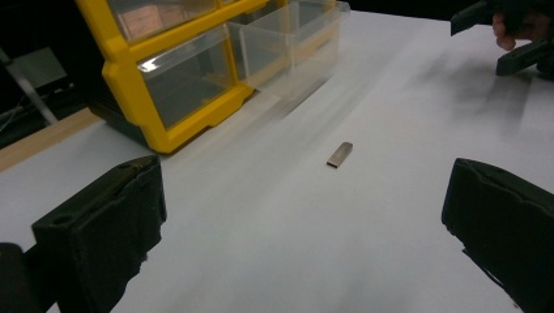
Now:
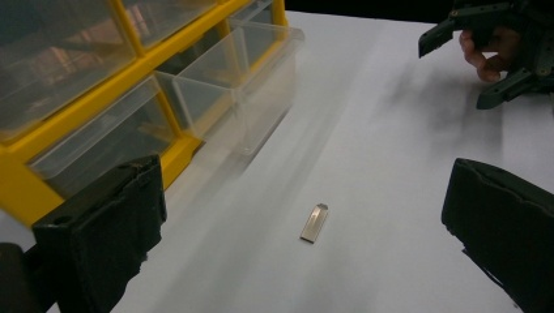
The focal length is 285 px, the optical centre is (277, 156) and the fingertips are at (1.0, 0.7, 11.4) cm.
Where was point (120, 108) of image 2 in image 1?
[198, 43]
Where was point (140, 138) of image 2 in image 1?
[202, 85]
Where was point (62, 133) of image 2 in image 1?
[160, 49]
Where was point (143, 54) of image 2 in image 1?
[221, 6]
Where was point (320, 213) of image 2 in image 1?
[345, 148]
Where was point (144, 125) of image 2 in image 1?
[207, 75]
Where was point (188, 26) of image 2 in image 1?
out of view
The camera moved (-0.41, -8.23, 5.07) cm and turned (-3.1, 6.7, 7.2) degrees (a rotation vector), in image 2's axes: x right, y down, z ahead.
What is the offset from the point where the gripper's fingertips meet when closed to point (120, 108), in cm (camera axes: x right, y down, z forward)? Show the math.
In image 1: (198, 43)
Lens distortion: small
With the camera's turn undone = (198, 43) rotated by (3.1, -6.7, -7.2) degrees = (143, 33)
Disparity in y = 33 − 108 = -75 px
Pixels from centre = 33 − 156 = -123 px
Depth = (focal length × move down − pixels from centre × move ahead) / disparity = (285 × (-8.23) − (-123) × 5.07) / (-75) = (-2345.55 − (-623.61)) / (-75) = -1721.94 / (-75) = 23.0 cm
Right of the camera = (x − centre x) × depth / focal length = (120 − 277) × 23.0 / 285 = -12.7 cm
Down from the camera = (y − centre y) × depth / focal length = (108 − 156) × 23.0 / 285 = -3.9 cm
From the fingertips = (right, down, depth) − fingertips = (-12.7, -3.9, 23.0) − (1.0, 0.7, 11.4) = (-13.7, -4.6, 11.6) cm
Between the fingers? no
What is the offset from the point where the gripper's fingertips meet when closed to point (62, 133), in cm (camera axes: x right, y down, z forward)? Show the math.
In image 1: (160, 49)
Lens distortion: small
With the camera's turn undone = (160, 49) rotated by (3.1, -6.7, -7.2) degrees = (101, 43)
Disparity in y = 43 − 133 = -90 px
Pixels from centre = 43 − 156 = -113 px
Depth = (focal length × move down − pixels from centre × move ahead) / disparity = (285 × (-8.23) − (-113) × 5.07) / (-90) = (-2345.55 − (-572.91)) / (-90) = -1772.64 / (-90) = 19.7 cm
Right of the camera ≈ -15.0 cm
Down from the camera ≈ -1.6 cm
From the fingertips = (right, down, depth) − fingertips = (-15.0, -1.6, 19.7) − (1.0, 0.7, 11.4) = (-16.0, -2.3, 8.3) cm
Between the fingers? no
